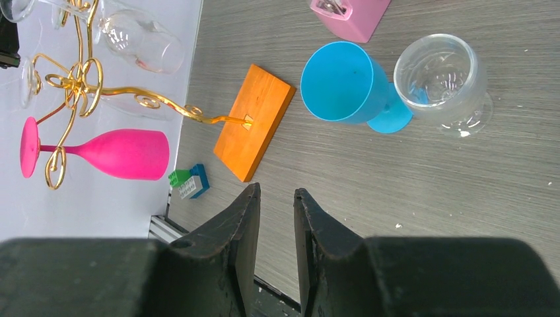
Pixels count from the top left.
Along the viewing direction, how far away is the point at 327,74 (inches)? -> Roughly 13.2 in.
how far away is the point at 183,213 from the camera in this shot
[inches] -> Roughly 29.0 in.
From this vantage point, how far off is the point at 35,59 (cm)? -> Roughly 41.3 cm.
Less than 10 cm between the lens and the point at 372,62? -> No.
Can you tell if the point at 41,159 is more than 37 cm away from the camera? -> Yes.
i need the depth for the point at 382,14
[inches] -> Roughly 16.9 in.
